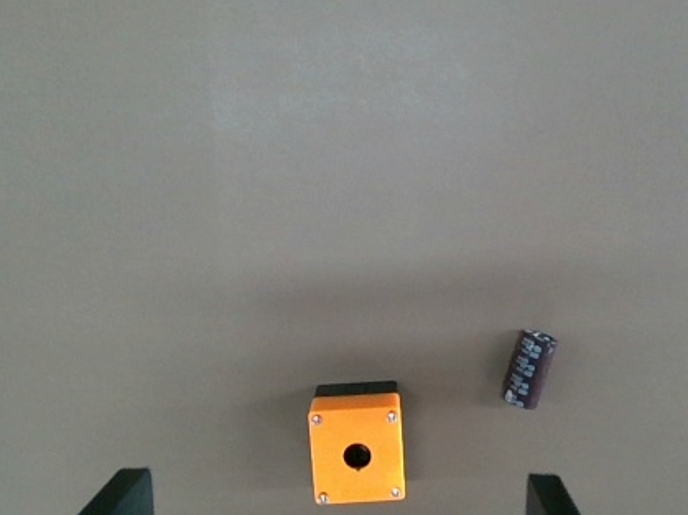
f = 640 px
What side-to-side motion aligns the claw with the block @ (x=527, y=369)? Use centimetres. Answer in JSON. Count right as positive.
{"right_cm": 13.1}
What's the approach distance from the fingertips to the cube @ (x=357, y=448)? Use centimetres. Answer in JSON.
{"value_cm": 34.3}
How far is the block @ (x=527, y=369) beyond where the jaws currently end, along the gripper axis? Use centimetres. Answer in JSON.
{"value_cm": 36.1}
